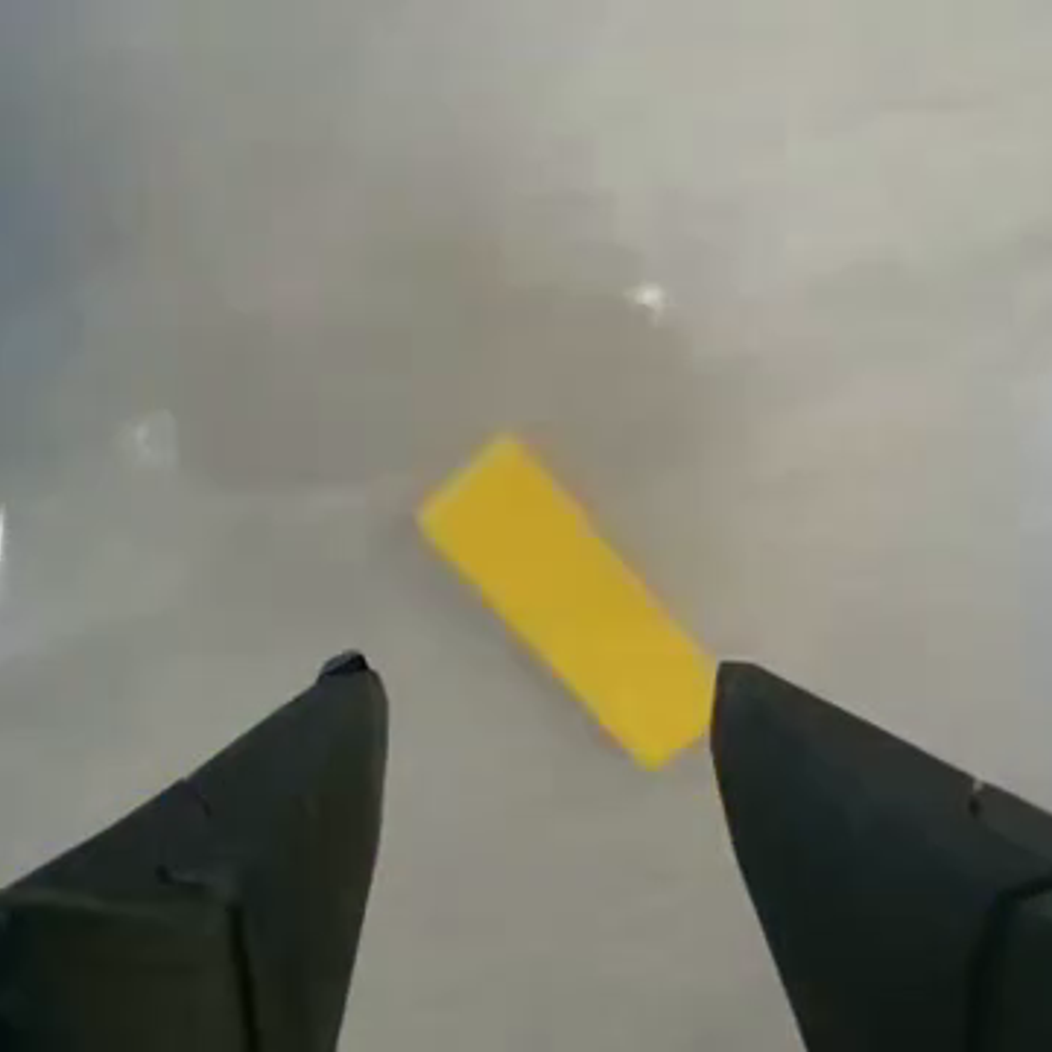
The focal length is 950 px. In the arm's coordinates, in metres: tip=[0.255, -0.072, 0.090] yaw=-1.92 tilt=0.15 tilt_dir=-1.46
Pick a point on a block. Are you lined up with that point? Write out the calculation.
Block: at (507, 527)
Where the gripper would land: (470, 527)
Offset right in the picture ≈ 0.008 m
Offset up in the picture ≈ 0.000 m
Picture right, in the arm's axes = (cos(yaw), sin(yaw)) = (cos(-1.92), sin(-1.92)) = (-0.342, -0.940)
Picture up, in the arm's axes = (-sin(yaw), cos(yaw)) = (0.940, -0.342)
Move = offset right × picture right + offset up × picture up = 0.008 × (-0.342, -0.940) + 0.000 × (0.940, -0.342) = (-0.003, -0.008) m
Goal = tip + move = (0.255, -0.072) + (-0.003, -0.008) = (0.252, -0.080) m
Distance to move = √((-0.003)² + (-0.008)²) = 0.009 m
Lined up (within 0.02 m)? 0.009 < 0.02, so yes
